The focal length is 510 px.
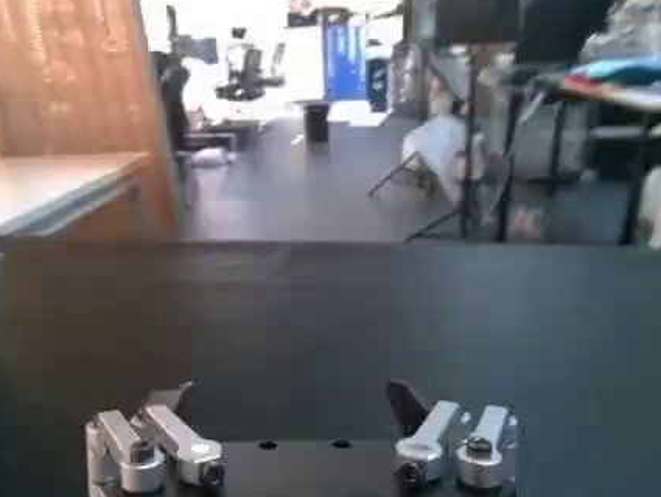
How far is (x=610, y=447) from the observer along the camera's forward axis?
0.327m

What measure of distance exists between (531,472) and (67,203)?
0.959m

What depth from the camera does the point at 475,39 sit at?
81.16 inches

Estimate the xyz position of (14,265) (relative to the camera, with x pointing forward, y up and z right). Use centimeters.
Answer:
(59.5, -2.1, -39.8)

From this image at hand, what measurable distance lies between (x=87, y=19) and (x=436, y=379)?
4.176 ft

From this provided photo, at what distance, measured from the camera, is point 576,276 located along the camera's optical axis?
1.834ft

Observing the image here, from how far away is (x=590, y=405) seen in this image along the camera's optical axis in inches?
14.34

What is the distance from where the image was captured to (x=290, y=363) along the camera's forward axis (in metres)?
0.406

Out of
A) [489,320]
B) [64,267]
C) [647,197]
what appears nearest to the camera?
[489,320]

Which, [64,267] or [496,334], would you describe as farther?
[64,267]

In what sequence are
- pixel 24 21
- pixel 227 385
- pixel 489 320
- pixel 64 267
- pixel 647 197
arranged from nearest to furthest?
pixel 227 385 < pixel 489 320 < pixel 64 267 < pixel 24 21 < pixel 647 197

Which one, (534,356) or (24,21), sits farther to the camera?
(24,21)

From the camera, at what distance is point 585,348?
0.432 m

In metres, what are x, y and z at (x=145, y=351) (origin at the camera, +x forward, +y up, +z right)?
(0.422, -0.089, -0.161)

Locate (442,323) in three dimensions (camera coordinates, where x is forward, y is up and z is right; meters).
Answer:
(0.465, -0.067, 0.098)

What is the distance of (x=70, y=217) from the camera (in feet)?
3.285

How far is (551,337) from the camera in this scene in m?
0.446

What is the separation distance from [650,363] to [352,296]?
249mm

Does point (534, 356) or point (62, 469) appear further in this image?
point (534, 356)

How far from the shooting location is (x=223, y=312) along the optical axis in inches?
19.22

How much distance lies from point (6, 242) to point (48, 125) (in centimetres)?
80.3

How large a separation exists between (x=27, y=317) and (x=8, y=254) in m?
0.205

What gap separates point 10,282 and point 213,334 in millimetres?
291
